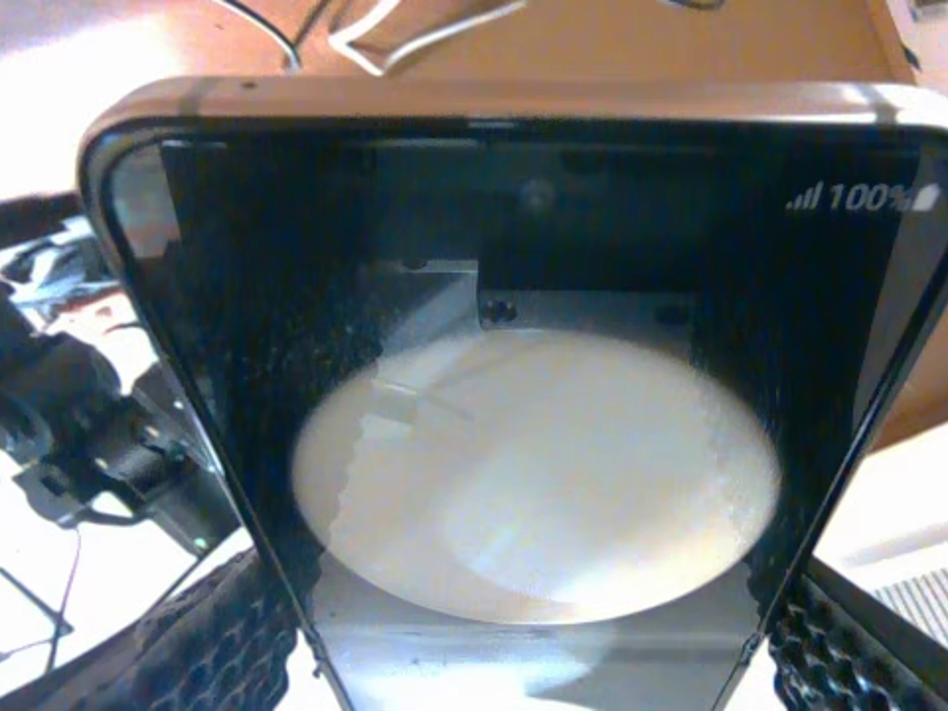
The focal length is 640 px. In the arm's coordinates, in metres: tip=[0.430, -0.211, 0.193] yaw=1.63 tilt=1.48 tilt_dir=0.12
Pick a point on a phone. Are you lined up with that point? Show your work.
Phone: at (540, 309)
Where the gripper would land if lowered vertically: (537, 583)
Error right in the image: about 0.026 m
Error up in the image: about 0.017 m
Image right, in the arm's axes = (cos(yaw), sin(yaw)) = (cos(1.63), sin(1.63)) = (-0.059, 0.998)
Image up, in the arm's axes = (-sin(yaw), cos(yaw)) = (-0.998, -0.059)
Move = error right * image right + error up * image up = 0.026 * (-0.059, 0.998) + 0.017 * (-0.998, -0.059) = (-0.019, 0.025) m
New position = tip + move = (0.430, -0.211) + (-0.019, 0.025) = (0.411, -0.186) m
Distance to move = sqrt((-0.019)^2 + 0.025^2) = 0.031 m
Lined up (within 0.02 m)? 0.031 >= 0.02, so no
